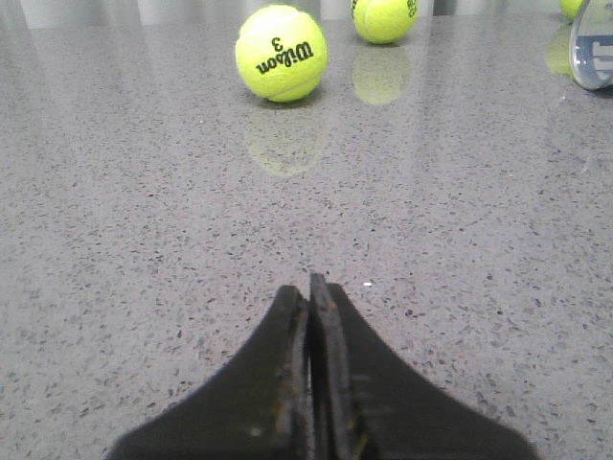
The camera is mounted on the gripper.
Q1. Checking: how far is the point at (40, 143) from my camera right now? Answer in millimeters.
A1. Approx. 320 millimeters.

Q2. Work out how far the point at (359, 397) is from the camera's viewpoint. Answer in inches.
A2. Approx. 2.6 inches.

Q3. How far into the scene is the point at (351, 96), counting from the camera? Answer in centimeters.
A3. Approx. 37.6 centimeters.

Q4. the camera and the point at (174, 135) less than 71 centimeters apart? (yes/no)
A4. Yes.

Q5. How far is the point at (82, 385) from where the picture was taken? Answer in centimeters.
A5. Approx. 15.9 centimeters.

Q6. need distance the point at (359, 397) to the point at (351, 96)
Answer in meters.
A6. Approx. 0.331 meters.

